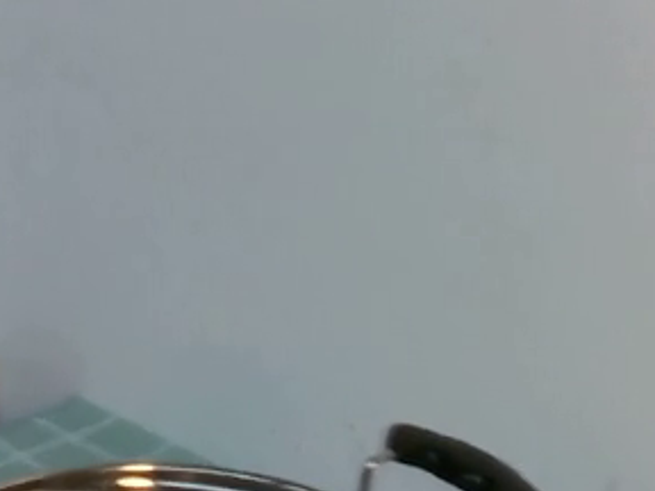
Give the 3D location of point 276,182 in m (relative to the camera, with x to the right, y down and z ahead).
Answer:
(-0.028, -0.034, 0.752)

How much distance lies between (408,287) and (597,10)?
0.18m

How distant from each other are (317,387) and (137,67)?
0.21 metres

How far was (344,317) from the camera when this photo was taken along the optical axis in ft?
2.45

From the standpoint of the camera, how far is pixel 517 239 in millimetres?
669

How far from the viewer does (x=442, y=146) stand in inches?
26.81

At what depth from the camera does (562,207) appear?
650 millimetres

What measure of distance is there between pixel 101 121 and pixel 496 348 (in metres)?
0.28

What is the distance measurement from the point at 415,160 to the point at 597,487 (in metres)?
0.19

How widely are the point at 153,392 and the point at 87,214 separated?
0.378ft

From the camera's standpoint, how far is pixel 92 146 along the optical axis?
0.82m

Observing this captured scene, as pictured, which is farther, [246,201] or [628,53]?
[246,201]

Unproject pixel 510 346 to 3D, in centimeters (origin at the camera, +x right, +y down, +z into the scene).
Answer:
(9.2, 5.1, 68.8)

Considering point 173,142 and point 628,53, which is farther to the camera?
point 173,142

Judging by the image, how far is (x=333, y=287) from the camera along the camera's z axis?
0.75 m

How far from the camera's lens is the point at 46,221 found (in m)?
0.86

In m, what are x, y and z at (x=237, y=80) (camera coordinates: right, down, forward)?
(-0.048, -0.088, 0.748)

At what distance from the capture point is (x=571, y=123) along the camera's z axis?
0.64 meters

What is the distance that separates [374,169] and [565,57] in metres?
0.12

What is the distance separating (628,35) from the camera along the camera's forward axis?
60.8cm
